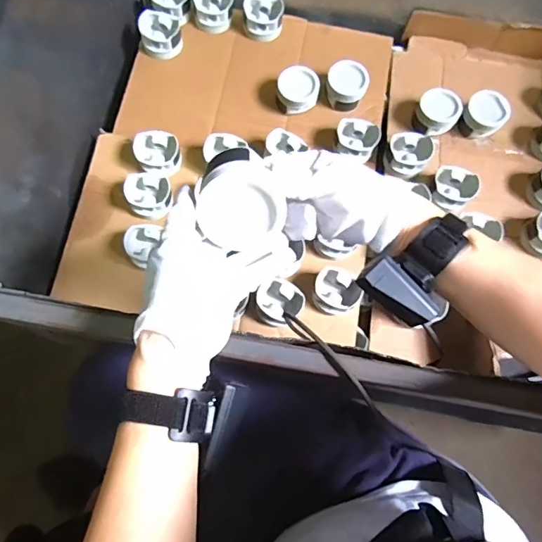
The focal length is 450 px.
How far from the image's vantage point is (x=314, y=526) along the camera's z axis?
0.407 m

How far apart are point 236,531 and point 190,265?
26.4cm

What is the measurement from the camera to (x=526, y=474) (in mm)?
1040

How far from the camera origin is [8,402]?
1105mm

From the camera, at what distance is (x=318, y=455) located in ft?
1.470

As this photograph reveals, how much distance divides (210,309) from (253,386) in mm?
143

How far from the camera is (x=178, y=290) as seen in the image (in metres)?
0.340

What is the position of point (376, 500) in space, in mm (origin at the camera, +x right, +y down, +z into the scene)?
(95, 207, 403)

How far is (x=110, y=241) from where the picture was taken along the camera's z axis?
30.35 inches

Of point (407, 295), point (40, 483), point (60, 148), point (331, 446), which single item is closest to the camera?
point (407, 295)

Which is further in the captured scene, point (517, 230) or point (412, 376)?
point (517, 230)

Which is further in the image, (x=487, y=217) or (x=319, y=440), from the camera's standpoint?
(x=487, y=217)

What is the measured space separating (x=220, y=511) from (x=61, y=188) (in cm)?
57.8

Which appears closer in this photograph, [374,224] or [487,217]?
[374,224]

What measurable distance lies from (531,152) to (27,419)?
129.3 centimetres

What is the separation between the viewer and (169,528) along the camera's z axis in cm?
27.7

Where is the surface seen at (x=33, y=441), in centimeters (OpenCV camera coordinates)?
(-61.7, 44.3, 112.2)

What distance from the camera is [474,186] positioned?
80.1cm

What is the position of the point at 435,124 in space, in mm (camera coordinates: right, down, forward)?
(294, -262, 834)

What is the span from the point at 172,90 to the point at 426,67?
49.4cm

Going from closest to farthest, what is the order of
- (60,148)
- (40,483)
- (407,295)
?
(407,295), (60,148), (40,483)

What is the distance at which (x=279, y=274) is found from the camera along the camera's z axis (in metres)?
0.754

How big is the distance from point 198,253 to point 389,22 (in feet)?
2.553
